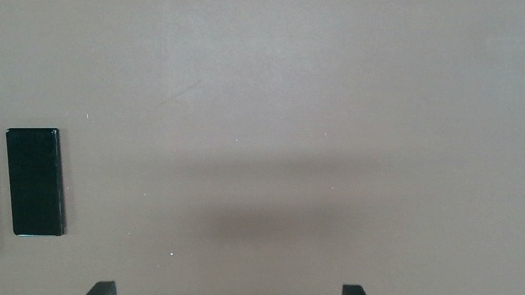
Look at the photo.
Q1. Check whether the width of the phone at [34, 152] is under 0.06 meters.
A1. No

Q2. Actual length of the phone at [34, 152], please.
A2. Roughly 0.158 meters

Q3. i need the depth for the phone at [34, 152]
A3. Roughly 0.542 meters

